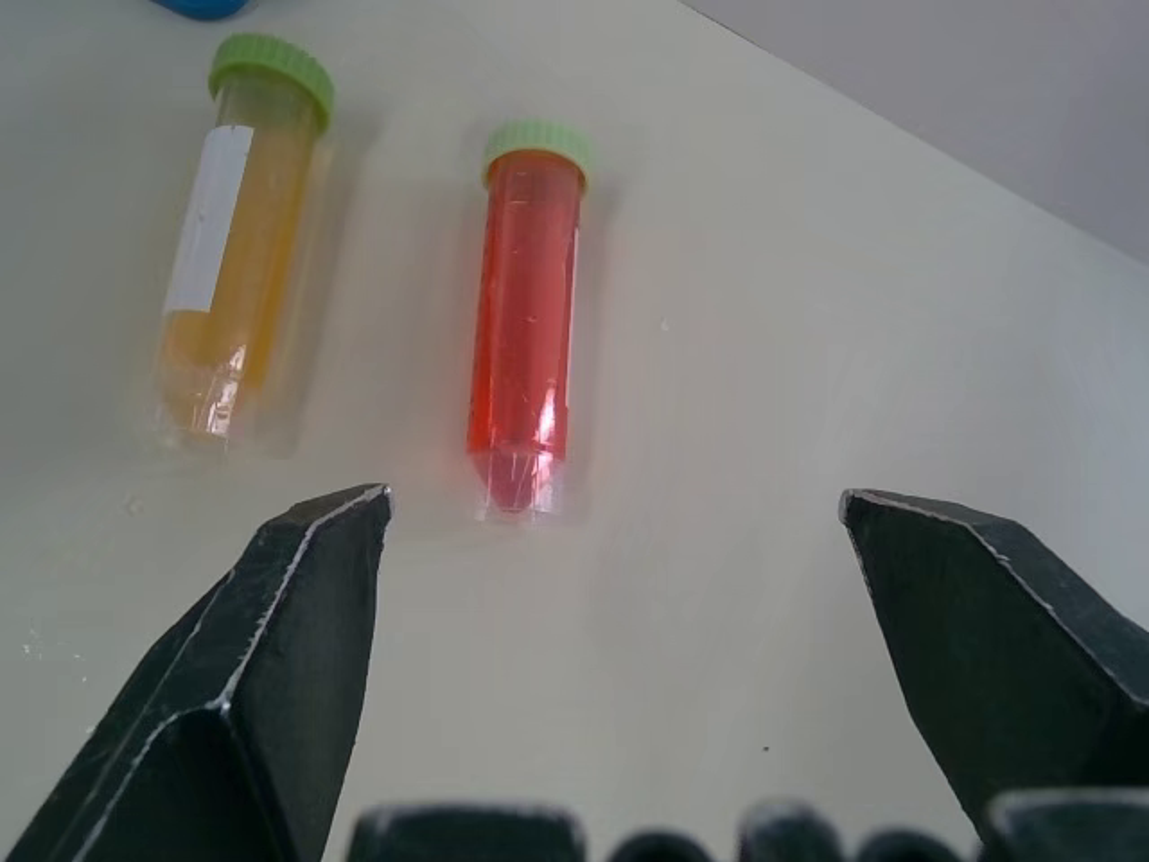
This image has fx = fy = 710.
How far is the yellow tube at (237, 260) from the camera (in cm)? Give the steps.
Physical span ~ 12.0 cm
Opposite edges: (203, 437), (280, 40)
Span in pixels = sqrt((280 - 203)**2 + (437 - 40)**2) = 404 px
Distance from the camera = focal length * physical span / span in pixels = 710 * 12.0 / 404 = 21.1 cm
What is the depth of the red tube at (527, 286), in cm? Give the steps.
Physical span ~ 12.6 cm
Opposite edges: (512, 511), (539, 123)
Span in pixels = sqrt((539 - 512)**2 + (511 - 123)**2) = 389 px
Distance from the camera = focal length * physical span / span in pixels = 710 * 12.6 / 389 = 23.0 cm
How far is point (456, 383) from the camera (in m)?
0.23
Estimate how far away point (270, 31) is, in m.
0.25
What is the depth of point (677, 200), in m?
0.27
